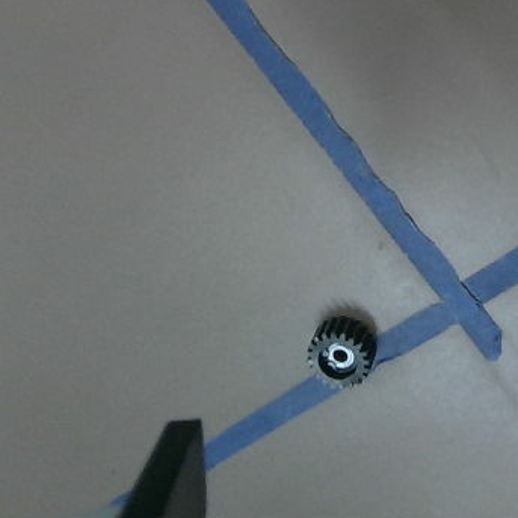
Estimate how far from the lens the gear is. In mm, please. 234mm
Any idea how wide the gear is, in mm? 22mm
